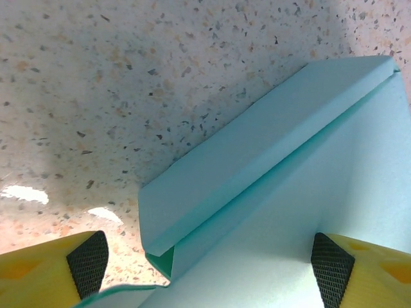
Please tell me if, in the camera image, the end effector must shift up or down to be aimed at the box at <257, 160>.
Options: up | down
=> up
what sideways move puts the gripper in line with the box at <257, 160>, in mm?
=> 15 millimeters right
